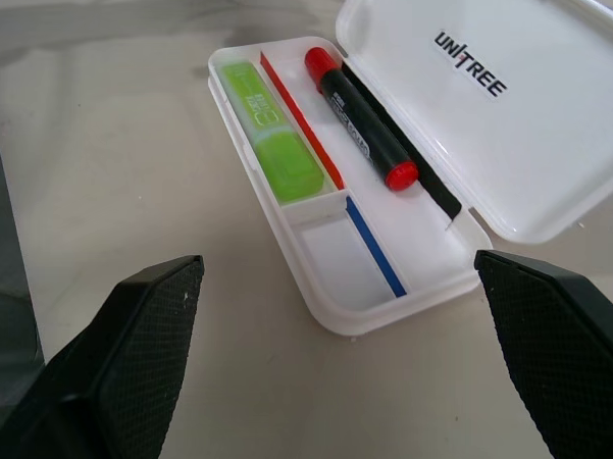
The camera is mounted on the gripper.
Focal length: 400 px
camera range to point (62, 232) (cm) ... 19.7
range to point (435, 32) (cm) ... 22.3
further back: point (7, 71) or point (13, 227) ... point (7, 71)
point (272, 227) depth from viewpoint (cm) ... 20.1
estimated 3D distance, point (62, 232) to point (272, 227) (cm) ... 10.3
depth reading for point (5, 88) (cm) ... 25.8
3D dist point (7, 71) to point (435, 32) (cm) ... 27.5
